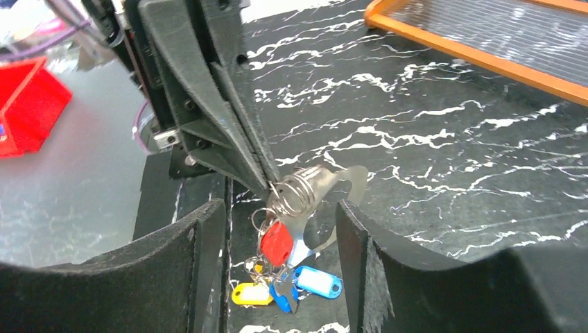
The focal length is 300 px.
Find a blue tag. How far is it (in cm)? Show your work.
Position in the image: (319, 282)
Edges: (314, 293), (321, 271)
Span in the image = sqrt((321 - 314)**2 + (293 - 271)**2) = 23 px
Physical span ~ 2.1 cm
Distance from the camera = focal length * physical span / span in the image = 300 * 2.1 / 23 = 27.4 cm
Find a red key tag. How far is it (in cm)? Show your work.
Position in the image: (276, 239)
Edges: (265, 256), (289, 232)
Span in the image = sqrt((289 - 265)**2 + (256 - 232)**2) = 34 px
Physical span ~ 2.0 cm
Distance from the camera = focal length * physical span / span in the image = 300 * 2.0 / 34 = 17.6 cm
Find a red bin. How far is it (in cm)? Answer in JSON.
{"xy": [35, 97], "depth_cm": 50.5}
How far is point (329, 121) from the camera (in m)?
0.419
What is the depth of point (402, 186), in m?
0.343
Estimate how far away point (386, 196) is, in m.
0.340
